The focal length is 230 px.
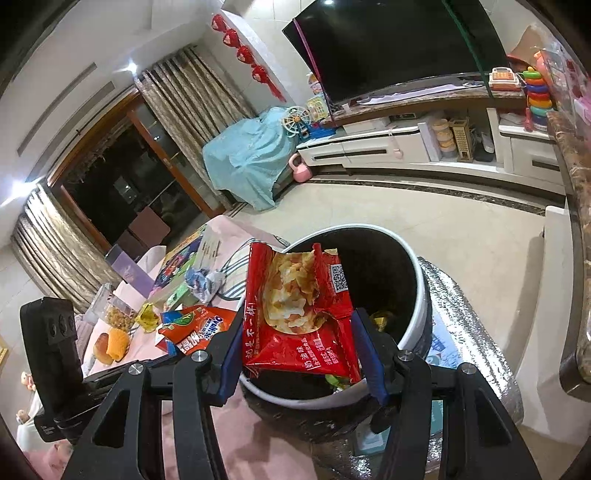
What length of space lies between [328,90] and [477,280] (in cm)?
136.3

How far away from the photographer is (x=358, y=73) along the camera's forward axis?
985mm

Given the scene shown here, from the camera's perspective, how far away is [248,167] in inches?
69.01

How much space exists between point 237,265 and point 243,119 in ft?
8.04

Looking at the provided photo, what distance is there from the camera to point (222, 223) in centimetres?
67.0

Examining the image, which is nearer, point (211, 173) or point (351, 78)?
point (351, 78)

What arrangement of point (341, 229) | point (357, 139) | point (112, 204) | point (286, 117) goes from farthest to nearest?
1. point (112, 204)
2. point (286, 117)
3. point (357, 139)
4. point (341, 229)

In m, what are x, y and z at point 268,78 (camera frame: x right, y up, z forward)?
(-0.296, 1.607, 1.617)

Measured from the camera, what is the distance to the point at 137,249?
325.7 cm

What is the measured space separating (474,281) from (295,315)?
74.2cm

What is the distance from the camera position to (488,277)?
1.806 feet

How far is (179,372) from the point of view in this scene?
0.06 m

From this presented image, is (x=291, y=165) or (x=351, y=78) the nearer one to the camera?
(x=351, y=78)

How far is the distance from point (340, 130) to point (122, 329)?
1627 millimetres

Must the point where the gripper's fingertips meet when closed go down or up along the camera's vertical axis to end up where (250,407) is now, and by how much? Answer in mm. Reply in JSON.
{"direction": "down", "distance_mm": 111}

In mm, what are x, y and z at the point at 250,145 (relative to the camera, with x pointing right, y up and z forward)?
(-459, 983, 1872)

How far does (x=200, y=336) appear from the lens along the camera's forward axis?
16.3cm

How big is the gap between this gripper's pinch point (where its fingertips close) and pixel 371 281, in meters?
0.17

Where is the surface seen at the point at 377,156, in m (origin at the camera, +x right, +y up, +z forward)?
(0.453, 0.573, 1.205)

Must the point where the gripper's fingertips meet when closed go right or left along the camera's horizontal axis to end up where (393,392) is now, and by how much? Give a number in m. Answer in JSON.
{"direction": "right", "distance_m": 0.029}

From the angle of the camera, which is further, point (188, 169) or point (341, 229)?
point (188, 169)

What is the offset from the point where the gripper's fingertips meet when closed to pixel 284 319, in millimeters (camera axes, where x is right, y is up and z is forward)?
(-9, 5, -24)

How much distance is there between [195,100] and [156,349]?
277.7 cm

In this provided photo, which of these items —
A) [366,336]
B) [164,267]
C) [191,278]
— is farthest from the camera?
[164,267]

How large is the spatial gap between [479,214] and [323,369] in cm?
98.4

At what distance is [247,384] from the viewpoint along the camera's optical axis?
0.17 m

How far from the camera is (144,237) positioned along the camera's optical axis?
10.822ft
